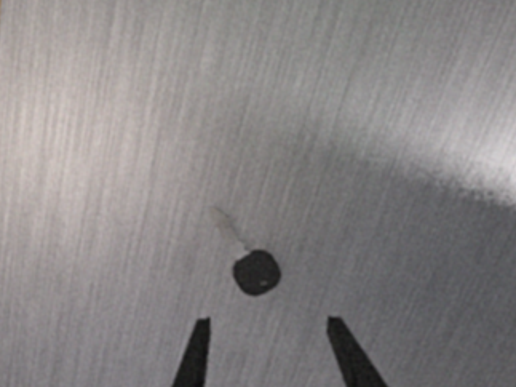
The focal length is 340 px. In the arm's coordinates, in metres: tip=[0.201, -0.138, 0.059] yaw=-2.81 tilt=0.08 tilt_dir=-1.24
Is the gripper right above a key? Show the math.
Key: pixel (246, 261)
Spot straight below the gripper: (261, 273)
Offset right in the picture: about -0.008 m
Offset up in the picture: about 0.007 m
Picture right, in the arm's axes = (cos(yaw), sin(yaw)) = (cos(-2.81), sin(-2.81)) = (-0.946, -0.326)
Picture up, in the arm's axes = (-sin(yaw), cos(yaw)) = (0.326, -0.946)
Move = offset right * picture right + offset up * picture up = -0.008 * (-0.946, -0.326) + 0.007 * (0.326, -0.946) = (0.010, -0.004) m
New position = tip + move = (0.201, -0.138) + (0.010, -0.004) = (0.211, -0.142) m
Length of the move = sqrt(0.010^2 + (-0.004)^2) = 0.011 m
Lined up (within 0.02 m)? 0.011 < 0.02, so yes
